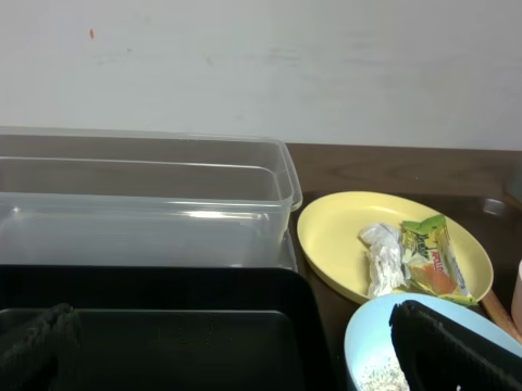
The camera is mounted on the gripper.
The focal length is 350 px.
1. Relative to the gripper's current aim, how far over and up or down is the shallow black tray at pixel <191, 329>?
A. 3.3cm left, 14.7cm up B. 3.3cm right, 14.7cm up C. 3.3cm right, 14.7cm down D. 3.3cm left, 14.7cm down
D
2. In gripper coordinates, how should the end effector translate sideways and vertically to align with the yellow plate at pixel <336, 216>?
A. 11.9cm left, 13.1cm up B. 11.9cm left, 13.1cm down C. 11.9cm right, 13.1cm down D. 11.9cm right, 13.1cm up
C
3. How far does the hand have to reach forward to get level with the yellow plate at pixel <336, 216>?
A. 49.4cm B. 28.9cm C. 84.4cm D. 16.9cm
B
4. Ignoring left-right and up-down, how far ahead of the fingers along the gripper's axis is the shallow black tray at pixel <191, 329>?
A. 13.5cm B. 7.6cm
A
